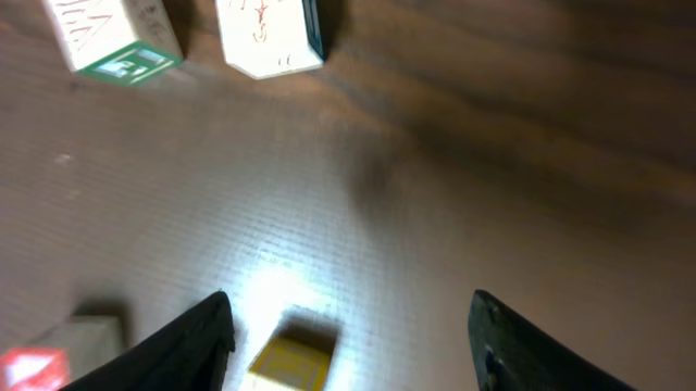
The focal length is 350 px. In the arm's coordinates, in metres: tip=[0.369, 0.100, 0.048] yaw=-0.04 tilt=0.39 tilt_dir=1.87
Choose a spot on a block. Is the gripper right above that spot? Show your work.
Block: pixel (114, 33)
Where the gripper would land: (363, 266)
Offset right in the picture ≈ -0.089 m
Offset up in the picture ≈ 0.091 m
Picture right, in the arm's axes = (cos(yaw), sin(yaw)) = (cos(-0.04), sin(-0.04)) = (0.999, -0.040)
Picture up, in the arm's axes = (-sin(yaw), cos(yaw)) = (0.040, 0.999)
Move = offset right × picture right + offset up × picture up = -0.089 × (0.999, -0.040) + 0.091 × (0.040, 0.999) = (-0.085, 0.094) m
New position = tip + move = (0.369, 0.100) + (-0.085, 0.094) = (0.284, 0.194) m
Distance to move = √((-0.085)² + 0.094²) = 0.127 m
Lined up (within 0.02 m)? 0.127 ≥ 0.02, so no
